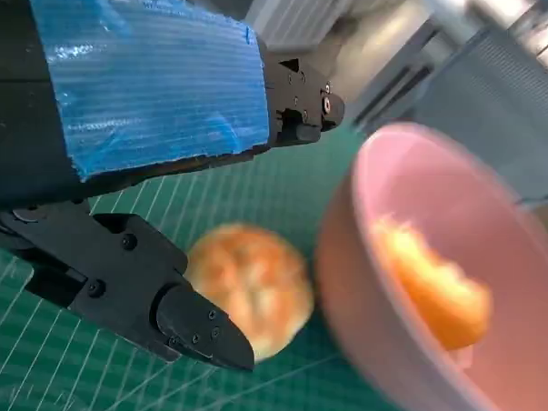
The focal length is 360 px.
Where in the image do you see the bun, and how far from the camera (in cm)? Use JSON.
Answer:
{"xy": [251, 286], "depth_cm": 17.0}

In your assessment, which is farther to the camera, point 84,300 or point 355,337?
point 355,337

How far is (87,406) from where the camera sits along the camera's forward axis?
0.15m

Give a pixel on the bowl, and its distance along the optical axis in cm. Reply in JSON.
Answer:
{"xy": [384, 350], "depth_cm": 15.9}

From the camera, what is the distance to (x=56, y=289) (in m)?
0.07

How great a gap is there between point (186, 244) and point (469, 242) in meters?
0.23

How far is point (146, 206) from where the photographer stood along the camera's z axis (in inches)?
8.49

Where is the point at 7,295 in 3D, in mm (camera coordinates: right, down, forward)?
(-118, 40, 156)

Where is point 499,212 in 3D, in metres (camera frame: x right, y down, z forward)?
(0.181, 0.005, 0.284)

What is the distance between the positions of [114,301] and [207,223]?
15.4 cm

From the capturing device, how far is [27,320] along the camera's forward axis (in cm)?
15.5

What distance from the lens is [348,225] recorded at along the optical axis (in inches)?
6.90

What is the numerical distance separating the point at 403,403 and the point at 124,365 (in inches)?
5.28

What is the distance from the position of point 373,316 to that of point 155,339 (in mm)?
105

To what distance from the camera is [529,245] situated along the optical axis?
0.897 ft

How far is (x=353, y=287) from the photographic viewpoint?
16.8cm

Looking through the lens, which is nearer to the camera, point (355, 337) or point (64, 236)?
point (64, 236)

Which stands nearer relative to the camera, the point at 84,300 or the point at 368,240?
the point at 84,300

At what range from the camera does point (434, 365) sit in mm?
138
